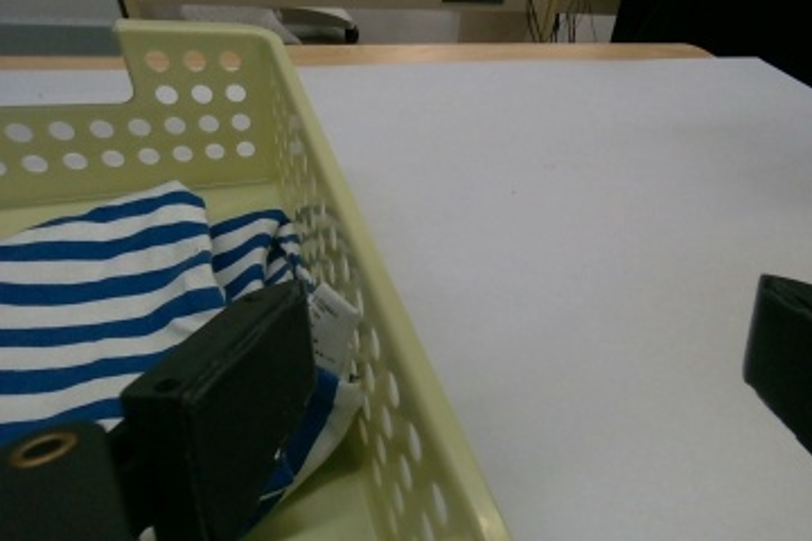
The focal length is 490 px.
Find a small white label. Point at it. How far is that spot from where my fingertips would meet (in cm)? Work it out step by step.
Where the fingertips would meet: at (523, 298), depth ≈ 11.2 cm
Small white label: at (332, 314), depth ≈ 14.2 cm
Ahead = object depth - fingertip depth = 14.2 - 11.2 = 3.0 cm
Right of the fingertips ≈ -5.2 cm
Down from the fingertips ≈ 0.6 cm
Total distance = √(ahead² + right² + down²) = √(3.0² + (-5.2)² + 0.6²) = 6.0 cm
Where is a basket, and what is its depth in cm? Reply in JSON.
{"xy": [213, 129], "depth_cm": 25.1}
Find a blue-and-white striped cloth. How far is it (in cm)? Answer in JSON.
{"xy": [120, 276], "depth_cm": 18.2}
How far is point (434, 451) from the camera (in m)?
0.105
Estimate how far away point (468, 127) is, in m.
0.365
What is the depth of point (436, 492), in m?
0.109
